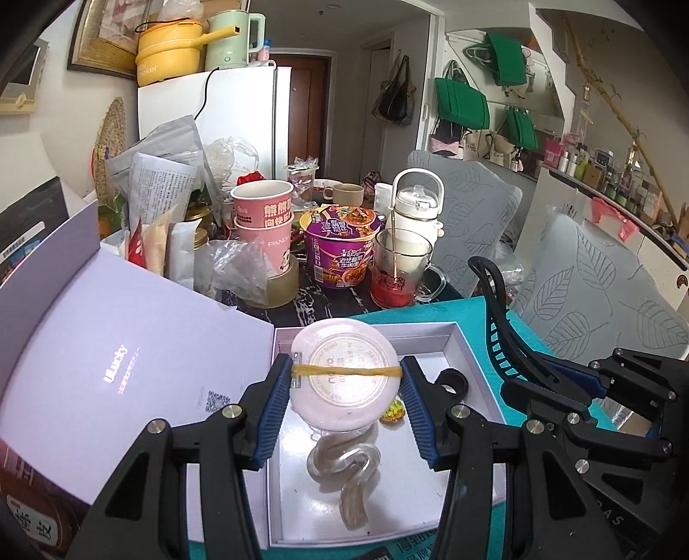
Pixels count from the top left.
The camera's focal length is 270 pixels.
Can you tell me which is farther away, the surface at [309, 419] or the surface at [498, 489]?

the surface at [498, 489]

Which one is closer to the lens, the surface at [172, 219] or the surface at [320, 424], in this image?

the surface at [320, 424]

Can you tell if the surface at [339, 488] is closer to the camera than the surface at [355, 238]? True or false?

true

